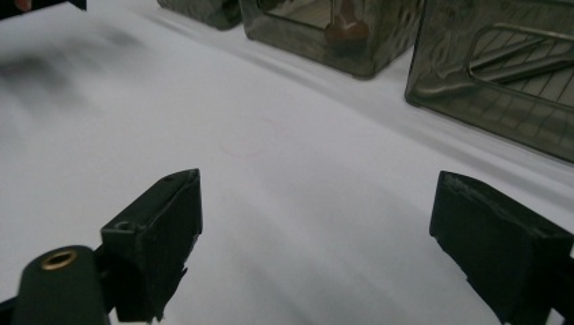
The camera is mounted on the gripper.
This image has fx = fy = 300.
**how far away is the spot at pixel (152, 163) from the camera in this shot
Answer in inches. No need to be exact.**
Approx. 8 inches

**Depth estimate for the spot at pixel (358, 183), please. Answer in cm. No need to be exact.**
Approx. 16 centimeters

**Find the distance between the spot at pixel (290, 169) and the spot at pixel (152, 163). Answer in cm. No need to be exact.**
Approx. 9 centimeters

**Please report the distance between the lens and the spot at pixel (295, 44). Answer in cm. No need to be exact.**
Approx. 26 centimeters

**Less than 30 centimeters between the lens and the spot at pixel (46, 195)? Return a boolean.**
True

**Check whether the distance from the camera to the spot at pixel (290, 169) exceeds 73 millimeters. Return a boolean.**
True

